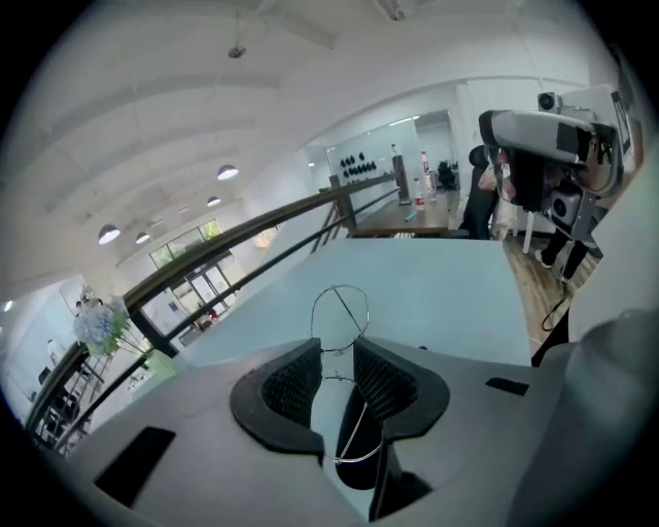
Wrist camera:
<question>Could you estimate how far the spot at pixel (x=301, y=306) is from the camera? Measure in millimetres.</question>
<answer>472 millimetres.</answer>
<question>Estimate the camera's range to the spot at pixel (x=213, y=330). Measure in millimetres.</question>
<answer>469 millimetres.</answer>
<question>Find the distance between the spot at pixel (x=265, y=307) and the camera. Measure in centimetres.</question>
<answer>52.4 centimetres.</answer>
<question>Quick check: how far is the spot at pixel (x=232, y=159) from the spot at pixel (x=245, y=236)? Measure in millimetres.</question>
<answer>5854 millimetres.</answer>
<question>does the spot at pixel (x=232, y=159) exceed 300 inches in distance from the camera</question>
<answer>Nope.</answer>
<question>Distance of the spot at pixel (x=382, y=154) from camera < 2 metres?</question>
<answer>Nope.</answer>
